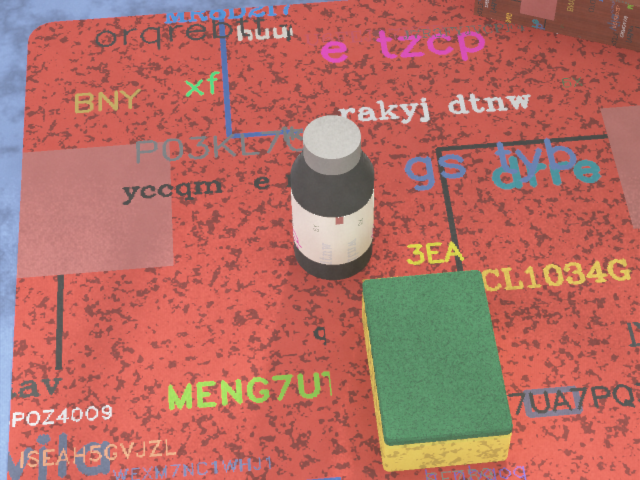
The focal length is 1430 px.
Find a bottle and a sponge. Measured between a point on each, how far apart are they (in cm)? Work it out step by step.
Bottle: pixel (332, 200), depth ≈ 75.0 cm
Sponge: pixel (435, 371), depth ≈ 72.8 cm
Difference in the image plane ≈ 10.2 cm
Depth difference = 75.0 - 72.8 = 2.2 cm
Distance = sqrt(difference in the image plane^2 + depth difference^2) = sqrt(10.2^2 + 2.2^2) = 10.4 cm
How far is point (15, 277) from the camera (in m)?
0.81
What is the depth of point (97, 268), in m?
0.81
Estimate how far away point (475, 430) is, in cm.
70.7
